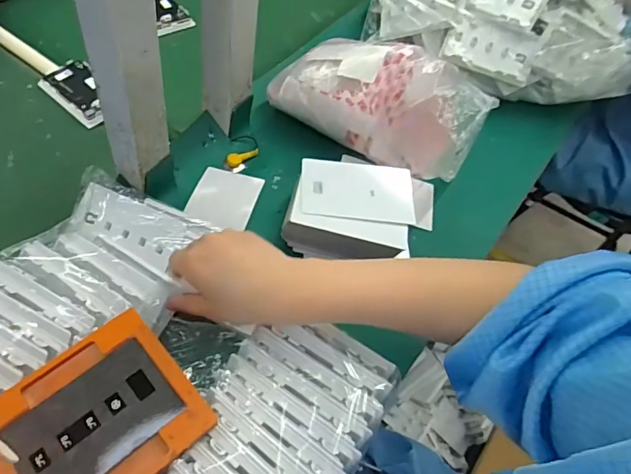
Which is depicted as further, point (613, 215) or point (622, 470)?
point (613, 215)

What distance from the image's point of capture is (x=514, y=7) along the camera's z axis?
1.801 feet

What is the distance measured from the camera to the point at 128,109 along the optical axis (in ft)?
1.17

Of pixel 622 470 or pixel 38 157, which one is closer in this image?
pixel 622 470

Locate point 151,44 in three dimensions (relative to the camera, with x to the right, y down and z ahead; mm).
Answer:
(-123, -142, 336)

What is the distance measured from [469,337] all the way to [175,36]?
0.52m

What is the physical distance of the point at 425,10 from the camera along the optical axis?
571mm

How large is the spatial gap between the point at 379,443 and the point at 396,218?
0.841 ft

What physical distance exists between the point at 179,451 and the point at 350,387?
0.432ft

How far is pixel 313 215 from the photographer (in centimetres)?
43.9

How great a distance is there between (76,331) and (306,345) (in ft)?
0.59

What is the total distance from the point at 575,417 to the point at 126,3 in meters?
0.36

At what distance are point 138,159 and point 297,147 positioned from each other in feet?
0.60

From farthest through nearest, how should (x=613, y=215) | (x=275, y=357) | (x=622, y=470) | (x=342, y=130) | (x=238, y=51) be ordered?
(x=613, y=215), (x=342, y=130), (x=238, y=51), (x=275, y=357), (x=622, y=470)

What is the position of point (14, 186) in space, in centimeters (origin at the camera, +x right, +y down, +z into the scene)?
(-32.1, -5.4, 45.3)

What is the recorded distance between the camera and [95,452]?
28.2cm

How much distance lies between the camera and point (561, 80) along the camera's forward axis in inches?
21.81

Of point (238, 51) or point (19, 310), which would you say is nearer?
point (19, 310)

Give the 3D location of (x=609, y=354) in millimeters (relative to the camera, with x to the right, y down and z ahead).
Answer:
(151, 63, 274)

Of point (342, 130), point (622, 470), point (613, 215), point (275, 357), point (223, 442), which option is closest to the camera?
point (622, 470)

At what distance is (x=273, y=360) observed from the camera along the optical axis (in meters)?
0.35

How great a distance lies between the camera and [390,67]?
0.48 metres

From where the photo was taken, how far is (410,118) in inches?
20.05
